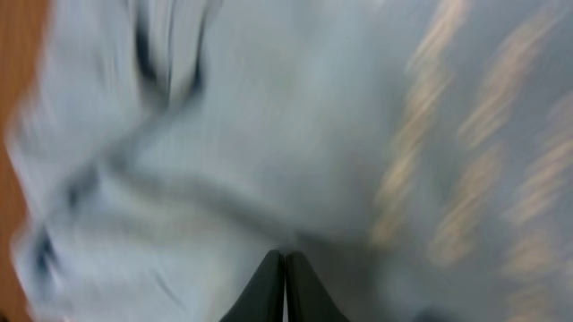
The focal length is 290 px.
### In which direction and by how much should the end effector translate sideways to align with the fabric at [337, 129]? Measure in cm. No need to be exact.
right: 2 cm

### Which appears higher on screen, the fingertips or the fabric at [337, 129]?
the fabric at [337, 129]

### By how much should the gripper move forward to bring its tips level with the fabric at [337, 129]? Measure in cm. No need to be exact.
approximately 3 cm

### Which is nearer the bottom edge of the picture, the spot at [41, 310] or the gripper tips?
the spot at [41, 310]

